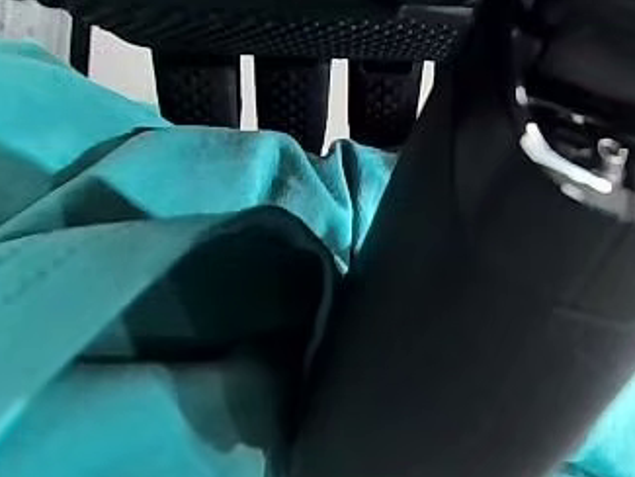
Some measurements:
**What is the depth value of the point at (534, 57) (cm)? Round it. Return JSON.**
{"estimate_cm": 6}

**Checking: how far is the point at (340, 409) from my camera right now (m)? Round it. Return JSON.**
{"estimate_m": 0.09}

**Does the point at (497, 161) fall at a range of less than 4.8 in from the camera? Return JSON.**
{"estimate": true}

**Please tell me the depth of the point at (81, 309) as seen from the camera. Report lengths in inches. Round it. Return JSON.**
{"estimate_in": 3}

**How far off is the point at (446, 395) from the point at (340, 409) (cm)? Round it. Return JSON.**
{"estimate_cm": 2}

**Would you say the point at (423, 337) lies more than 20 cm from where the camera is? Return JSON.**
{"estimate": false}

